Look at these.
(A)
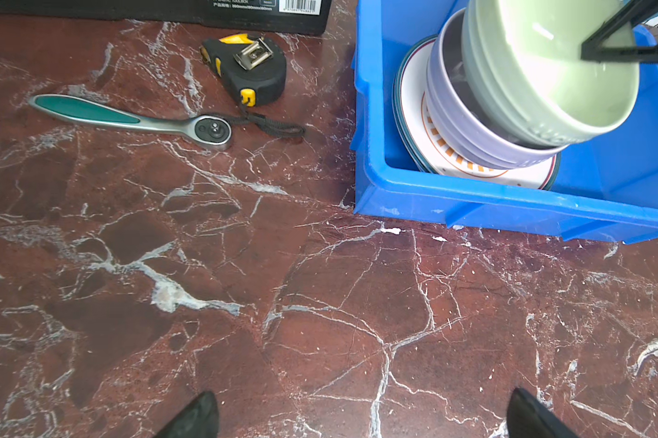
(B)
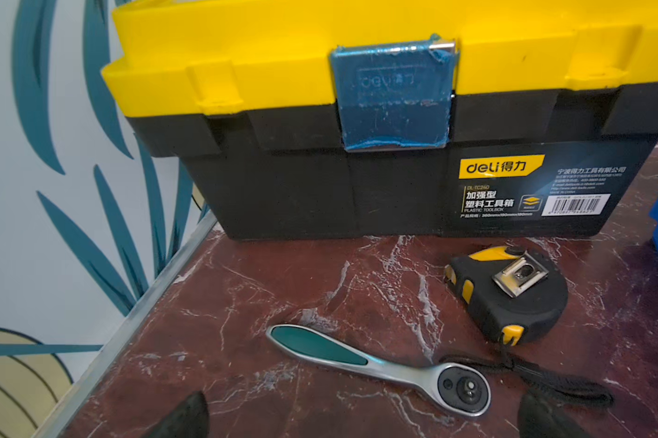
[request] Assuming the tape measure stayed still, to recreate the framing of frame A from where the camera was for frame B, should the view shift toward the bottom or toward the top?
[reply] toward the bottom
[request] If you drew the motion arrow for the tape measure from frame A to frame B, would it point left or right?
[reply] right
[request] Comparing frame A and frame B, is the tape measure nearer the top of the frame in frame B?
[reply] no
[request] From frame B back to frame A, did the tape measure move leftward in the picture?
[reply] yes
